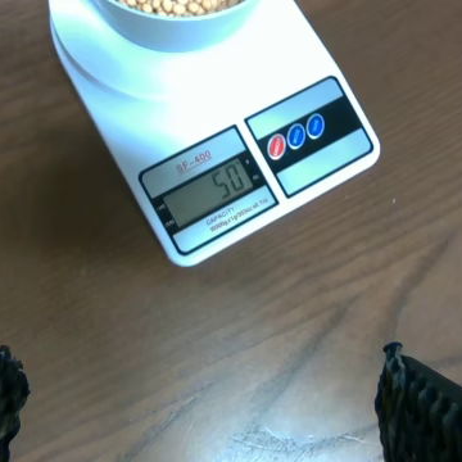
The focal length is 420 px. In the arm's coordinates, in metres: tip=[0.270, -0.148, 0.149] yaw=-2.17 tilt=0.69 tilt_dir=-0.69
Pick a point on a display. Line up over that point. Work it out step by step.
Display: pixel (225, 184)
Spot straight below the gripper: (183, 347)
Error right in the picture ≈ 0.023 m
Error up in the picture ≈ 0.094 m
Picture right, in the arm's axes = (cos(yaw), sin(yaw)) = (cos(-2.17), sin(-2.17)) = (-0.564, -0.826)
Picture up, in the arm's axes = (-sin(yaw), cos(yaw)) = (0.826, -0.564)
Move = error right · picture right + error up · picture up = 0.023 · (-0.564, -0.826) + 0.094 · (0.826, -0.564) = (0.065, -0.072) m
Target = tip + move = (0.270, -0.148) + (0.065, -0.072) = (0.335, -0.220) m
Distance to move = √(0.065² + (-0.072)²) = 0.097 m
Lined up to begin with (within 0.02 m)? 0.097 ≥ 0.02, so no
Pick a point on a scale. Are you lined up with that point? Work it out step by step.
Scale: pixel (231, 122)
Spot straight below the gripper: (183, 347)
Error right in the picture ≈ 0.026 m
Error up in the picture ≈ 0.133 m
Picture right, in the arm's axes = (cos(yaw), sin(yaw)) = (cos(-2.17), sin(-2.17)) = (-0.564, -0.826)
Picture up, in the arm's axes = (-sin(yaw), cos(yaw)) = (0.826, -0.564)
Move = error right · picture right + error up · picture up = 0.026 · (-0.564, -0.826) + 0.133 · (0.826, -0.564) = (0.095, -0.096) m
Target = tip + move = (0.270, -0.148) + (0.095, -0.096) = (0.365, -0.244) m
Distance to move = √(0.095² + (-0.096)²) = 0.135 m
Lined up (within 0.02 m)? 0.135 ≥ 0.02, so no
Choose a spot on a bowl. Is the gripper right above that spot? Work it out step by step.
Bowl: pixel (159, 32)
Spot straight below the gripper: (183, 347)
Error right in the picture ≈ -0.017 m
Error up in the picture ≈ 0.154 m
Picture right, in the arm's axes = (cos(yaw), sin(yaw)) = (cos(-2.17), sin(-2.17)) = (-0.564, -0.826)
Picture up, in the arm's axes = (-sin(yaw), cos(yaw)) = (0.826, -0.564)
Move = error right · picture right + error up · picture up = -0.017 · (-0.564, -0.826) + 0.154 · (0.826, -0.564) = (0.137, -0.073) m
Target = tip + move = (0.270, -0.148) + (0.137, -0.073) = (0.407, -0.221) m
Distance to move = √(0.137² + (-0.073)²) = 0.155 m
Lined up (within 0.02 m)? 0.155 ≥ 0.02, so no
